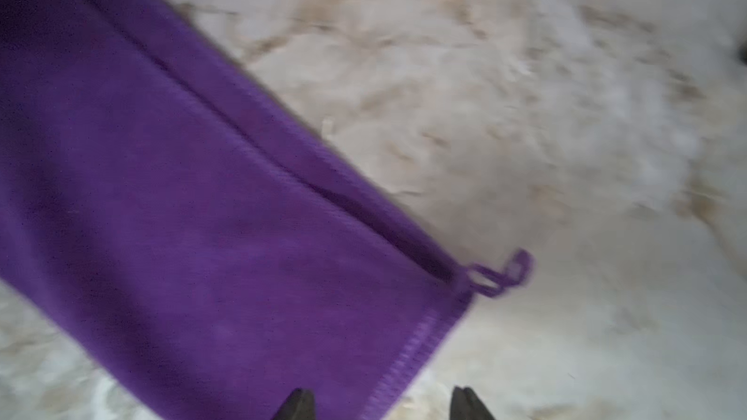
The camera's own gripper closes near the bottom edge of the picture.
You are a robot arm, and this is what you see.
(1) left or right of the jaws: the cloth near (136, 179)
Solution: left
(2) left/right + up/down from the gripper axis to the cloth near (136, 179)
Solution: 12.9 cm left, 3.5 cm up
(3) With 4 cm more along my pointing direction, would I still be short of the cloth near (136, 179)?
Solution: yep
